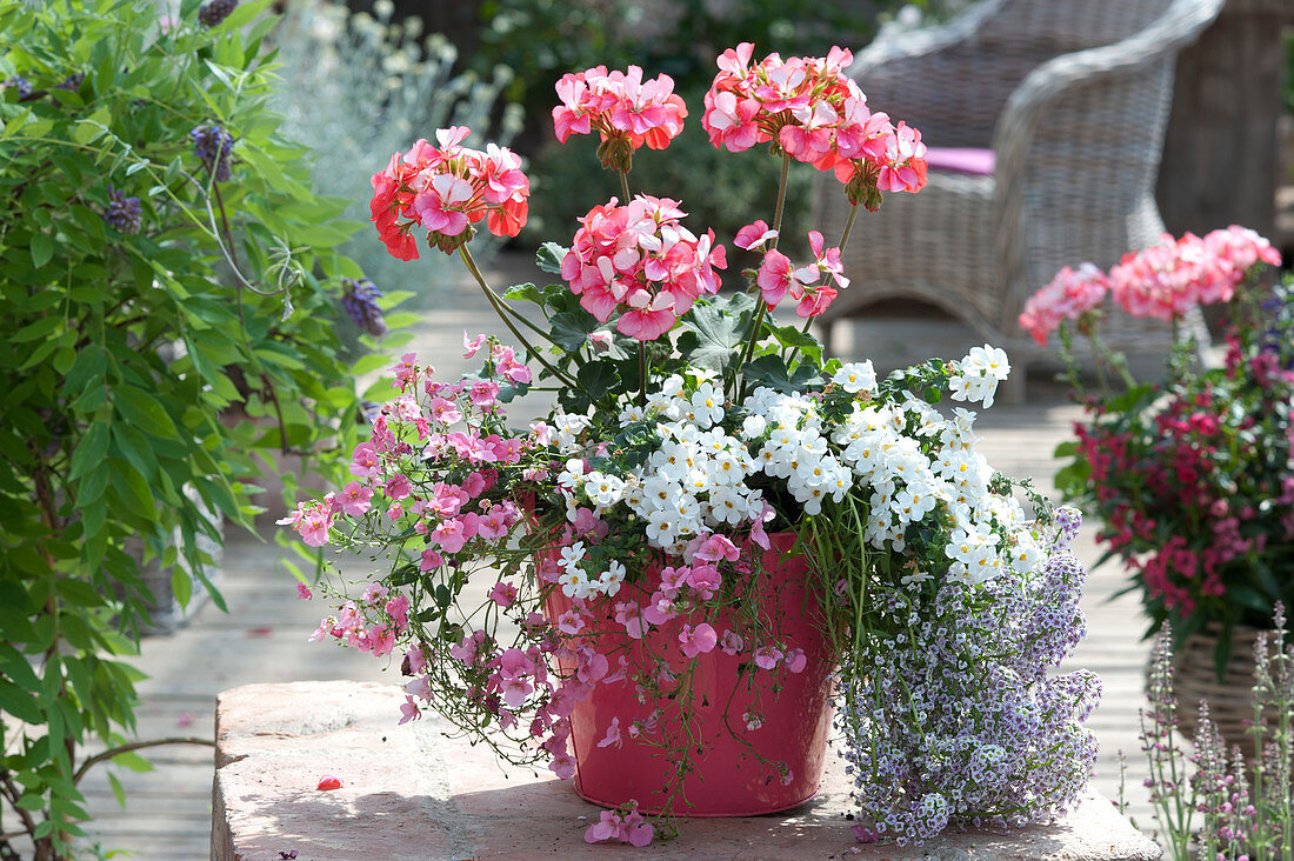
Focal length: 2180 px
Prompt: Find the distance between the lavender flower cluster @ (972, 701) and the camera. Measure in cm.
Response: Close to 180.9 cm.

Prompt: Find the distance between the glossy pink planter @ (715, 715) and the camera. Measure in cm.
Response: Close to 182.7 cm.

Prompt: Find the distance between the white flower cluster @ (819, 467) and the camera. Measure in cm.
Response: Close to 173.2 cm.

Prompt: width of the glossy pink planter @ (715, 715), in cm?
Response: I'd estimate 24.2 cm.

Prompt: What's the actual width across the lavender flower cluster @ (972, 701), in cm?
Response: Roughly 21.6 cm.

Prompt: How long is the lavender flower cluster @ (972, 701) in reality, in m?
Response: I'd put the lavender flower cluster @ (972, 701) at 0.312 m.

